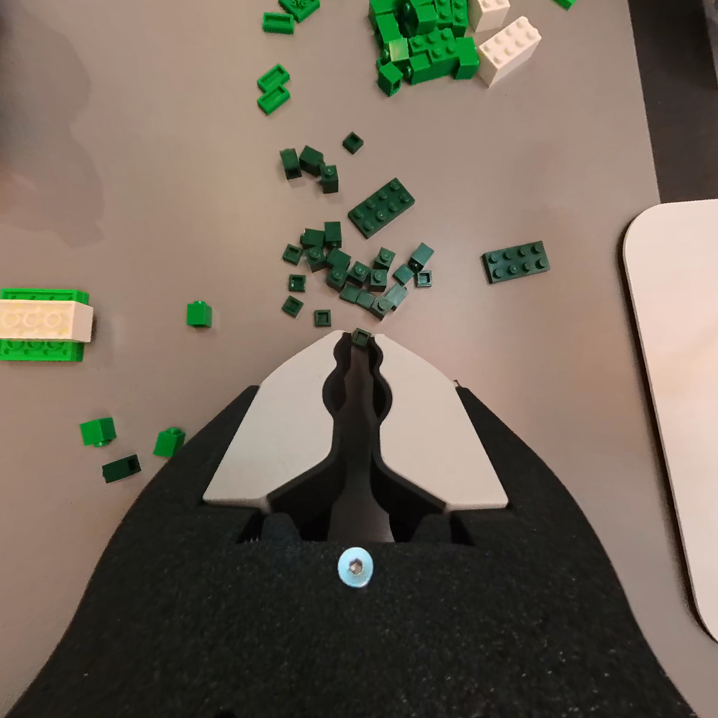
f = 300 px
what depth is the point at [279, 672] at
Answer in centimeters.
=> 3.9 cm
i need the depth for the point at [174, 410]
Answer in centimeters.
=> 14.0 cm
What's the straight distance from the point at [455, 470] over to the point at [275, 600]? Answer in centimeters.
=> 4.4 cm
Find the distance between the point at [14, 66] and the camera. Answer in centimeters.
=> 14.9 cm
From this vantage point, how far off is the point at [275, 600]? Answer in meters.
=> 0.045 m
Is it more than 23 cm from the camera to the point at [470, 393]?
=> no
